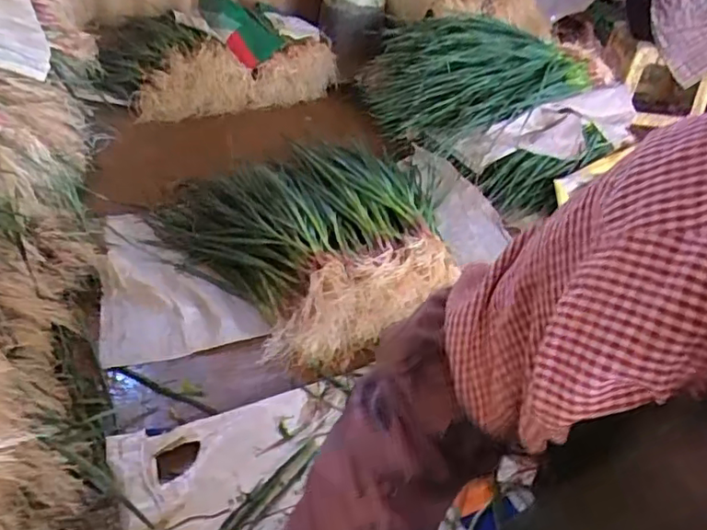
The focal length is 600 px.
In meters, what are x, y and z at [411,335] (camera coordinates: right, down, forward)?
(0.037, 0.046, 0.388)

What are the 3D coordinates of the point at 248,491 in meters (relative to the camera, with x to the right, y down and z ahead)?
(-0.144, 0.310, 0.819)

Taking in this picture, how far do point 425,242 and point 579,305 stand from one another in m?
0.909

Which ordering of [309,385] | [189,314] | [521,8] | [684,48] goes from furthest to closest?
[521,8] > [684,48] > [189,314] > [309,385]

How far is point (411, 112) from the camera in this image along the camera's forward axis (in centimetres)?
176.2

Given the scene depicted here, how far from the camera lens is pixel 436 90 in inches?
69.67

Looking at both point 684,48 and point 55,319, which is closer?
point 55,319

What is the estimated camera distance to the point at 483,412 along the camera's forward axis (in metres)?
0.341

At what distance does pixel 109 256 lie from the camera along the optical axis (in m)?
1.157

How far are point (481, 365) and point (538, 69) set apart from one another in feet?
5.693

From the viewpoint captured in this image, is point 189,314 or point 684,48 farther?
point 684,48

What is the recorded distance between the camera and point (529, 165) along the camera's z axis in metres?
1.681

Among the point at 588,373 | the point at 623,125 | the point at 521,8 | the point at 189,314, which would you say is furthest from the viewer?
the point at 521,8

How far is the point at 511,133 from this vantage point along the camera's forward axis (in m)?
1.700

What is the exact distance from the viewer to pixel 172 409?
3.080ft

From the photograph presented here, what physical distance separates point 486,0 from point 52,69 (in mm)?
1809

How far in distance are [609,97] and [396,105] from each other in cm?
73.8

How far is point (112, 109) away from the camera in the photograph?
1774 mm

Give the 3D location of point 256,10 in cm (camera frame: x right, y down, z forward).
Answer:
(-40.9, -107.2, 253.0)

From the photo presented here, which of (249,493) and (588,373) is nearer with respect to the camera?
(588,373)

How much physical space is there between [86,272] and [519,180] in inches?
43.67

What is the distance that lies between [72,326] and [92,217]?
358 millimetres

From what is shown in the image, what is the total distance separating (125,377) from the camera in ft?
3.175
